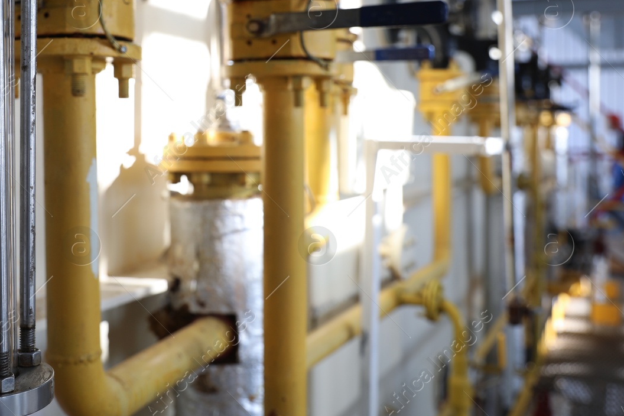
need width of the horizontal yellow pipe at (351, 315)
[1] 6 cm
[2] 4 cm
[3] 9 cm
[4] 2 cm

1

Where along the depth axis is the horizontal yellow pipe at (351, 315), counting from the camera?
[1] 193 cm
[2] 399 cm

1

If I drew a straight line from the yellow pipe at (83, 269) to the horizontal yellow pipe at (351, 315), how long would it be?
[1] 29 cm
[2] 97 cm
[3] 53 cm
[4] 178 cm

2

